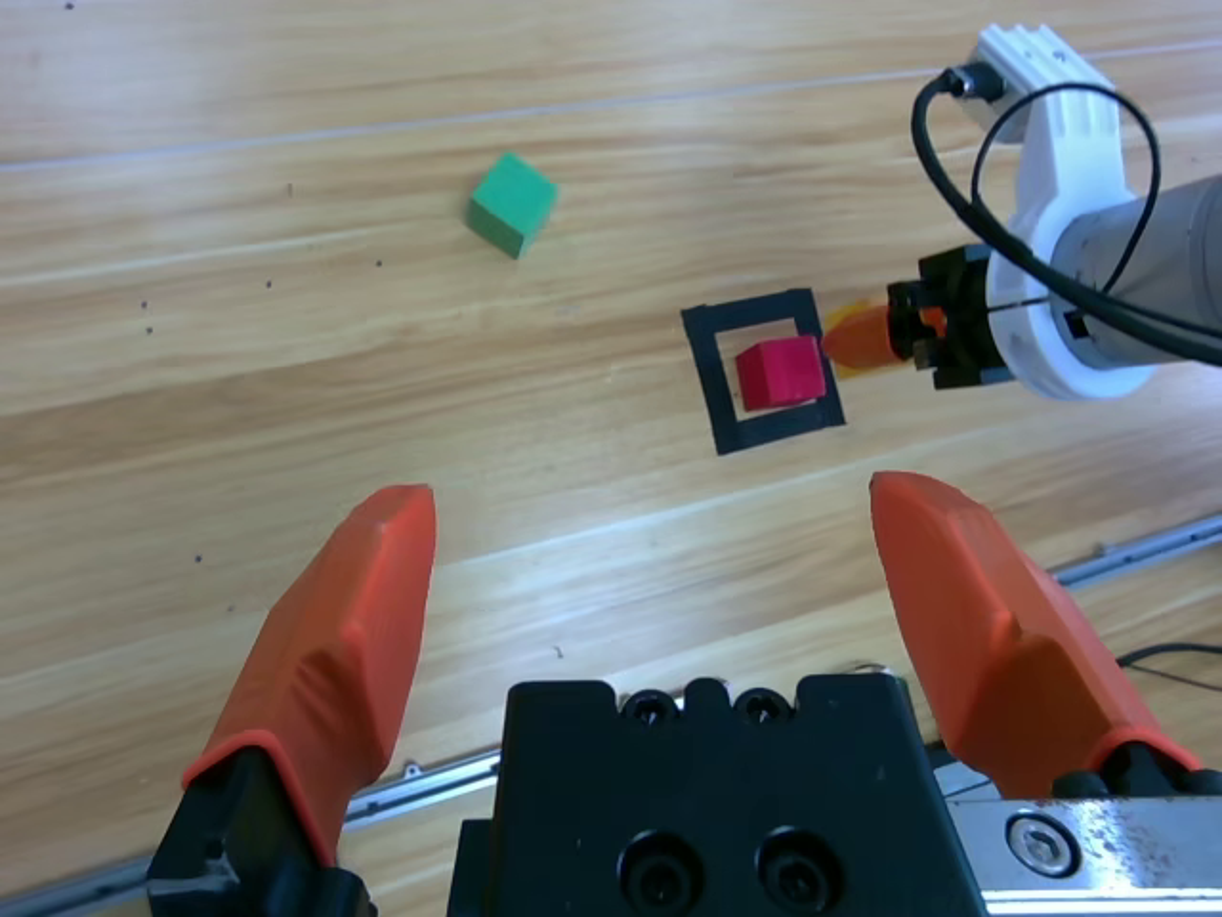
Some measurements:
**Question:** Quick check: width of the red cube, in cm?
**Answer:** 5.3 cm

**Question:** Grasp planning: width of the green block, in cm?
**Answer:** 4.5 cm

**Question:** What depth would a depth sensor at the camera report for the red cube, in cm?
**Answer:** 47.9 cm

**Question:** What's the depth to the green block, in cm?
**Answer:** 45.4 cm

